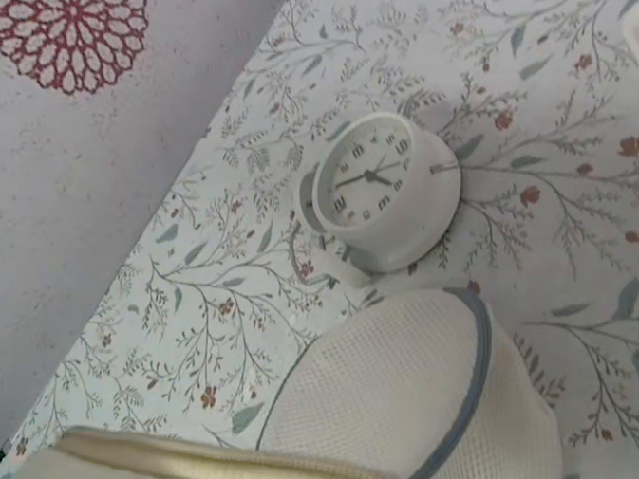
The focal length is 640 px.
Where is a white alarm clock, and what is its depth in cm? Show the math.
Pixel: (381, 194)
Opposite edges: (337, 239), (439, 137)
Size in pixels = sqrt((439 - 337)**2 + (239 - 137)**2) = 144 px
True size ~ 10.5 cm
Distance from the camera = focal length * true size / size in pixels = 640 * 10.5 / 144 = 46.7 cm
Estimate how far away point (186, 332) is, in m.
0.592
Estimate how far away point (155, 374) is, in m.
0.588
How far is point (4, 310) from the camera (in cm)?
70.6
